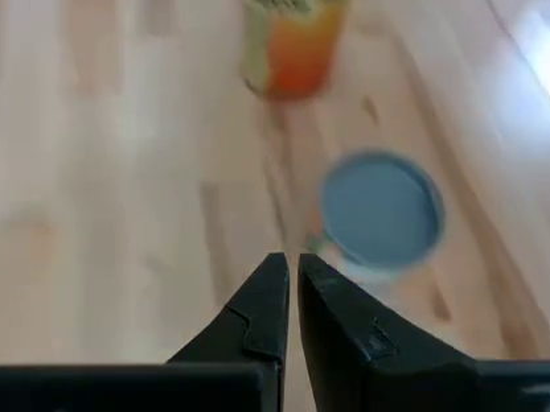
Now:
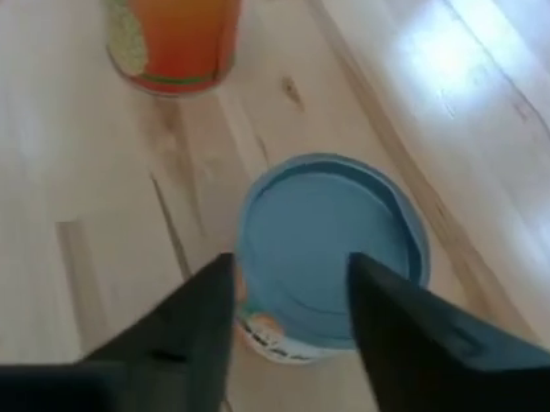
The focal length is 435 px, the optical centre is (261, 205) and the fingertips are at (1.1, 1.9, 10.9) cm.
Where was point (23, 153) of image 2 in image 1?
[179, 140]
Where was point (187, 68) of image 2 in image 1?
[295, 86]
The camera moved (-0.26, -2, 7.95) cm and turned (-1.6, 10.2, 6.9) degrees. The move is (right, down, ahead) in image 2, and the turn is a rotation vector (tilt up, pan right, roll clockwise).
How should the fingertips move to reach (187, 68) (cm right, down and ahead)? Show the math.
Same point in image 1: (295, 86)
Lens distortion: small, but there's too little parallax to triangulate reliably
Estimated depth ≈ 20.1 cm
Right of the camera = (x - centre x) * depth / focal length = (187 - 261) * 20.1 / 435 = -3.4 cm
Down from the camera = (y - centre y) * depth / focal length = (68 - 205) * 20.1 / 435 = -6.3 cm
Offset = (right, down, depth) - fingertips = (-3.4, -6.3, 20.1) - (1.1, 1.9, 10.9) = (-4.5, -8.2, 9.2) cm
Between the fingers? no
